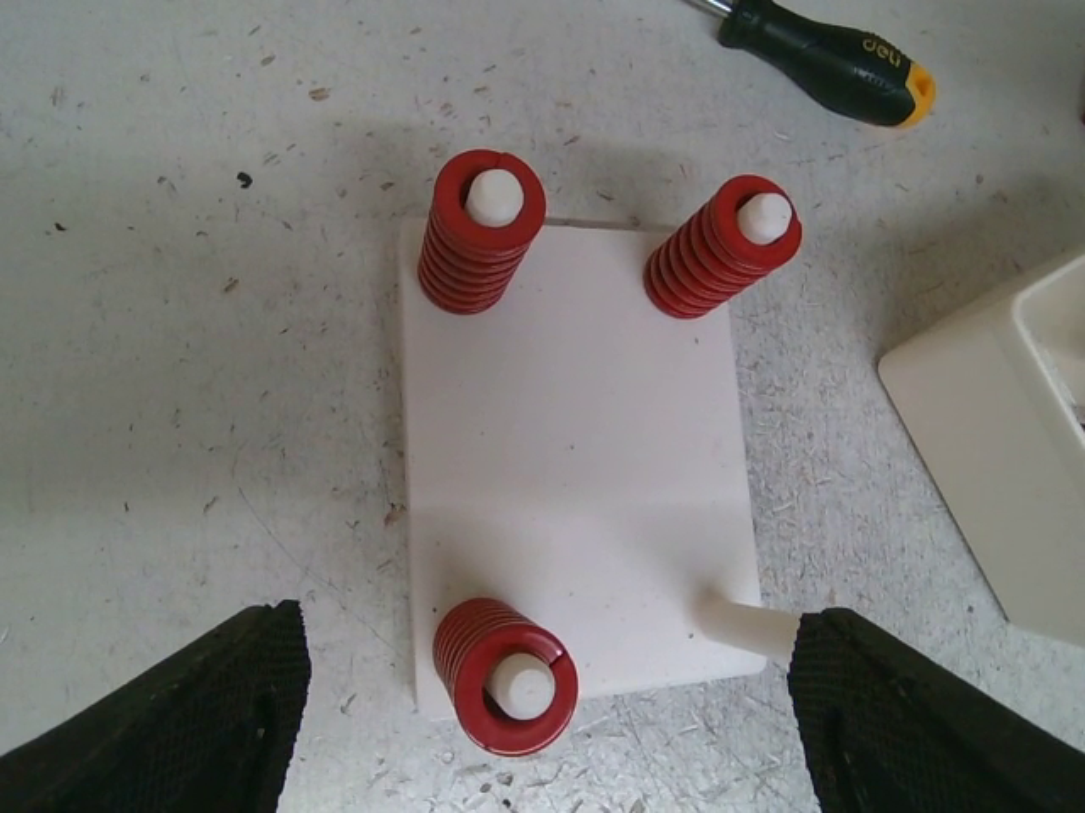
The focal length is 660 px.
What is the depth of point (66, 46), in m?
0.211
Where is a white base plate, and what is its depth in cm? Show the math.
Position in the image: (578, 490)
Opposite edges: (565, 227), (591, 694)
Span in the image = sqrt((591 - 565)^2 + (694 - 227)^2) = 468 px
Physical span: about 15.9 cm
Depth = focal length * physical span / span in the image = 660 * 15.9 / 468 = 22.4 cm
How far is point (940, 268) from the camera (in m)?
0.301
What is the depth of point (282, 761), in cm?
8.6
